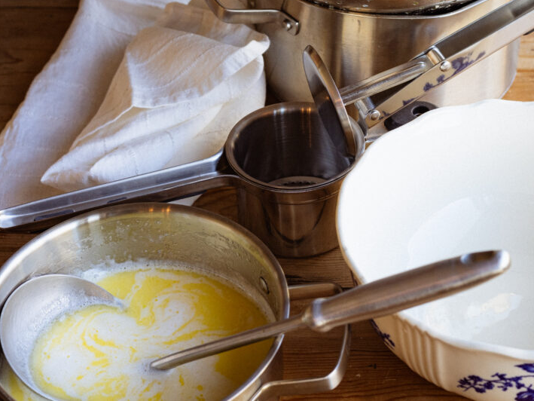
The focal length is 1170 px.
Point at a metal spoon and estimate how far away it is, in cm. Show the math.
Position in the image: (315, 316)
Endpoints: (0, 328), (508, 266)
Size in the image = √((508 - 0)² + (328 - 266)²) = 512 px
Physical size ≈ 28.0 cm
Depth = focal length · physical size / size in the image = 1170 · 28.0 / 512 = 64.0 cm
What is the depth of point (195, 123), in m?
0.89
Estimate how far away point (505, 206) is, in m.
0.84
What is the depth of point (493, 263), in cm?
59.7
